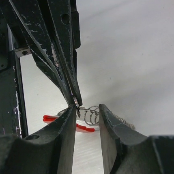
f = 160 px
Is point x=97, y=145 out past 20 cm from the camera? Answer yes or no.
Yes.

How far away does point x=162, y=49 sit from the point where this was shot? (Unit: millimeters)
It's 309 mm away.

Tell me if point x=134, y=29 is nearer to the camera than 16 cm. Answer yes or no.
No.

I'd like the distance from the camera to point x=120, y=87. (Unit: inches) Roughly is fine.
Looks like 12 in.

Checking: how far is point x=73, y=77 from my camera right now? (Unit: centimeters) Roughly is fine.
Maybe 15 cm.

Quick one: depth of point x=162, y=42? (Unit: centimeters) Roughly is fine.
Depth: 31 cm.

